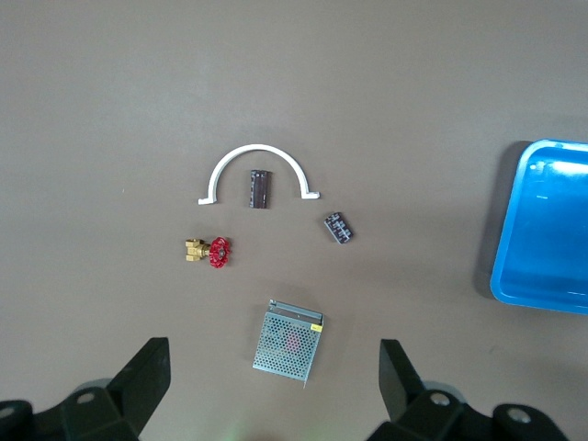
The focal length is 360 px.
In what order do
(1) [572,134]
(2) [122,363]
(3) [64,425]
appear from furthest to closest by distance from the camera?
1. (2) [122,363]
2. (1) [572,134]
3. (3) [64,425]

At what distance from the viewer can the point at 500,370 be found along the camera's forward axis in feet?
2.065

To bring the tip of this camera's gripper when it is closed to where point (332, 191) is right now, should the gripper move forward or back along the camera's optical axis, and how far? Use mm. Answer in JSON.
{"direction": "forward", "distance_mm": 430}

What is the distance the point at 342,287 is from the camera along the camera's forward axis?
0.623 meters

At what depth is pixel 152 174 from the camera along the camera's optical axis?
610 mm

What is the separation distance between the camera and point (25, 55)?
1.928ft

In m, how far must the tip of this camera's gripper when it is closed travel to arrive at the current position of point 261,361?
0.495

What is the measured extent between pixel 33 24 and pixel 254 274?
54.7 cm

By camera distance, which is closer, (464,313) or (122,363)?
(464,313)

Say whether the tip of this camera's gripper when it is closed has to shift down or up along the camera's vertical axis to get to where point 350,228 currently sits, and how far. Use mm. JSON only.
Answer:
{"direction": "up", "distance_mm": 56}

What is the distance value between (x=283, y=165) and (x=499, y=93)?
35.6 cm

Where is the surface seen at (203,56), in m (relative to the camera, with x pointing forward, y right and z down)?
(0.569, -0.150, -0.270)

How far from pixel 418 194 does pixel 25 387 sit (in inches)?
32.90

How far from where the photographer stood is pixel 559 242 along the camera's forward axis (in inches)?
22.88

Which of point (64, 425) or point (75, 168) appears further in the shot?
point (75, 168)

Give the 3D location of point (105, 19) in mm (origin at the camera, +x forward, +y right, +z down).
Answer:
(569, -309, -330)

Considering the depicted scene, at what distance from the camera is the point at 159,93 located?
23.00 inches

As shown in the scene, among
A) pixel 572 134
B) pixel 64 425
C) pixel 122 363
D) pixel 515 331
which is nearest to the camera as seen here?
pixel 64 425

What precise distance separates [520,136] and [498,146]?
0.036 m

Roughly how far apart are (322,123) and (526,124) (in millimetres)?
320

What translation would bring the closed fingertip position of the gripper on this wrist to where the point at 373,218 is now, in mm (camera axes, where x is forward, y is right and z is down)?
(433, 139, -73)

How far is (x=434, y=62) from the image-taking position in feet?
1.796

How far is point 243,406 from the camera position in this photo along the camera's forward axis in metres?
0.678

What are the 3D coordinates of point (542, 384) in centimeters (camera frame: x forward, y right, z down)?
(62.8, 43.7, 28.5)

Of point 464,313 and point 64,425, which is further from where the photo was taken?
point 464,313

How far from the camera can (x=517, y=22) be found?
529 millimetres

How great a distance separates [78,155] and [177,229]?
21.2 centimetres
